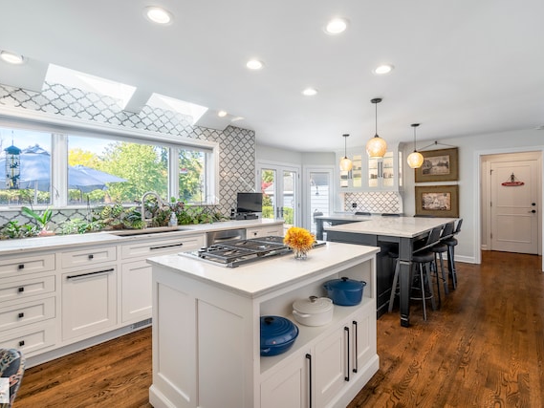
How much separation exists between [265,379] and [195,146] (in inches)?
138

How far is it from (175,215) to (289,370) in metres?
2.70

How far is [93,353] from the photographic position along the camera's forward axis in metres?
2.49

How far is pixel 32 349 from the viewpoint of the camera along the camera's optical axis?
7.45ft

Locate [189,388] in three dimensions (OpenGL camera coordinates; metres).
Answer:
(-0.43, -0.96, -1.53)

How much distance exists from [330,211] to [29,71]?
595 centimetres

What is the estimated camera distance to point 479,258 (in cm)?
523

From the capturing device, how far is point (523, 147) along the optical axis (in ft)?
15.7

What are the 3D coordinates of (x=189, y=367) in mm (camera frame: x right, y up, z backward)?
(-425, -853, -1529)

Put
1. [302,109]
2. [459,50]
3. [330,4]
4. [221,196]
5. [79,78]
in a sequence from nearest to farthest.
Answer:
[330,4] → [459,50] → [79,78] → [302,109] → [221,196]

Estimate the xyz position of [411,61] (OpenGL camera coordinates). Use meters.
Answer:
(1.20, 1.22, -2.42)

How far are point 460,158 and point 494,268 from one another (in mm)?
2088

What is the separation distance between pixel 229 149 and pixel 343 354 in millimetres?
3561

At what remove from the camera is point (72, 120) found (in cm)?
305

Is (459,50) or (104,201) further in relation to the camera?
(104,201)

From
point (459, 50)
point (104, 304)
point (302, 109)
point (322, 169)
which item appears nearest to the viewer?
point (459, 50)

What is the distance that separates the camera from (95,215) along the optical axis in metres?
3.28

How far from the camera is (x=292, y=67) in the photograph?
2.58 meters

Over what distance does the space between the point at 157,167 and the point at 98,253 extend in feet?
5.42

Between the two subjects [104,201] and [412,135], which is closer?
[104,201]

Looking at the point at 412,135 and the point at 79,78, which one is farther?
the point at 412,135

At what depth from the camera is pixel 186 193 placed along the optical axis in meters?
4.27

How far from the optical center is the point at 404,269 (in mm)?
2826
